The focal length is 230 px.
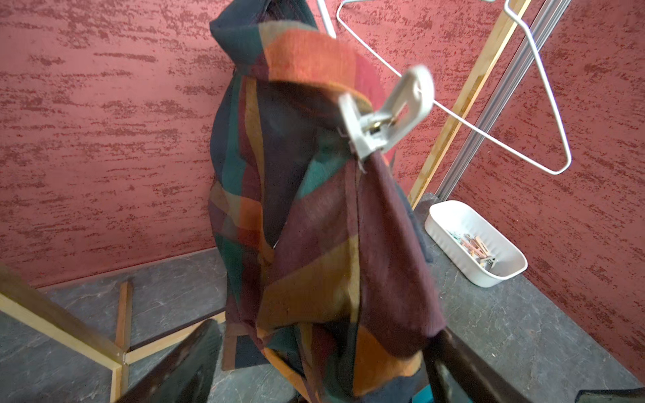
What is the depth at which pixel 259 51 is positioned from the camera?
4.61 inches

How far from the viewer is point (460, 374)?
70 millimetres

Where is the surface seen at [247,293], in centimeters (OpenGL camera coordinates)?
(-12.2, -14.6, -37.9)

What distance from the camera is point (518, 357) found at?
47.1 cm

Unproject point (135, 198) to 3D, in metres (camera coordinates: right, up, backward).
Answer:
(-0.336, 0.003, -0.413)

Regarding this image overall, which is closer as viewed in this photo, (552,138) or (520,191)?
(552,138)

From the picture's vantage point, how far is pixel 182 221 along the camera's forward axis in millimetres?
485

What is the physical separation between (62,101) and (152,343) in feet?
1.185

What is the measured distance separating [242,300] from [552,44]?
87.1 cm

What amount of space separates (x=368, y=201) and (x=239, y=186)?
25.8cm

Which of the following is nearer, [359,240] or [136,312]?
[359,240]

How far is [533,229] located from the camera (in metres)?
0.634

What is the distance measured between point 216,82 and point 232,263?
0.897 ft

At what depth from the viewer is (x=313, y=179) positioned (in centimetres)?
12.8

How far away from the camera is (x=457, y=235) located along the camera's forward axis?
69.9cm

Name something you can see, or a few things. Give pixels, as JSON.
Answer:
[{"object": "whitish-grey plastic clothespin", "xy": [383, 118]}]

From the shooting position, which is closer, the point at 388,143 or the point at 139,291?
the point at 388,143

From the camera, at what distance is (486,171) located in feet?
2.363
